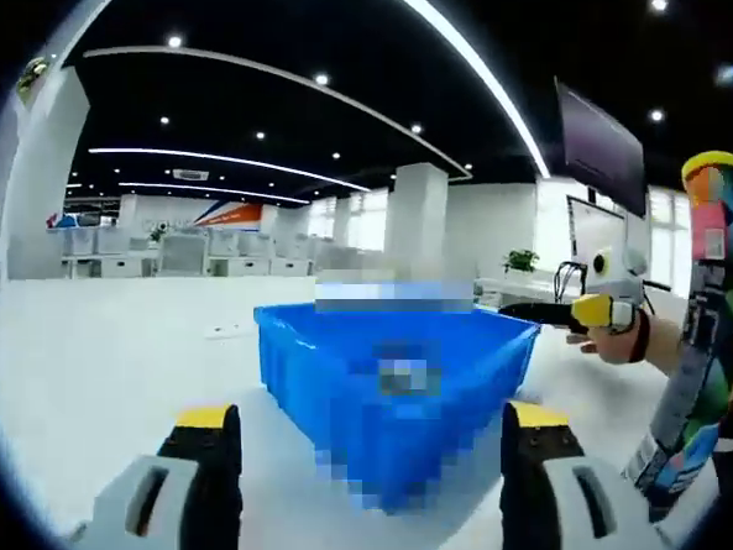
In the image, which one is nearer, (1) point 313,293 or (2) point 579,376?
(2) point 579,376

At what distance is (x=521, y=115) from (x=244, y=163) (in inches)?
200.86

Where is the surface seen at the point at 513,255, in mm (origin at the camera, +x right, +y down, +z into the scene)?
(1636, -233, 2572)

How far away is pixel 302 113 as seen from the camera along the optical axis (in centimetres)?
317.6

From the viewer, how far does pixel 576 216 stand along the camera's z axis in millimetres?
671

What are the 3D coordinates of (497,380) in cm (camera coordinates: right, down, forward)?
(8.7, 6.9, 14.8)

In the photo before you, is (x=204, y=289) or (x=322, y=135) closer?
(x=204, y=289)

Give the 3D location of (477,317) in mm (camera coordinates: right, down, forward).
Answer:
(128, 48, 278)

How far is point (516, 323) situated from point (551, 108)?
3.284 m

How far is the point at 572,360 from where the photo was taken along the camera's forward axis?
30.7cm

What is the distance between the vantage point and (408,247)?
4596 mm

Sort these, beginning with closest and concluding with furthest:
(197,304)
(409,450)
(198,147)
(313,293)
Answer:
(409,450) → (197,304) → (313,293) → (198,147)

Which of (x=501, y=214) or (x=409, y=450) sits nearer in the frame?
(x=409, y=450)

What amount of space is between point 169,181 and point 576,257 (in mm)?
7188

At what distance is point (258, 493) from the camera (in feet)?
0.301

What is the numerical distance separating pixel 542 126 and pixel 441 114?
53.66 inches

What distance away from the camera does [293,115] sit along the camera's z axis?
10.587 feet

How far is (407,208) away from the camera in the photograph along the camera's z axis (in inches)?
182.29

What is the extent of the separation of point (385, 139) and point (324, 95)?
1381mm

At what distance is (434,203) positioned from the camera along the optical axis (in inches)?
175.78

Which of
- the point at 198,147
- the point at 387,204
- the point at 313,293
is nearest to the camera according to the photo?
the point at 313,293

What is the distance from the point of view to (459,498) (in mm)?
98

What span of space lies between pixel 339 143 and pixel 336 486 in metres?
4.717
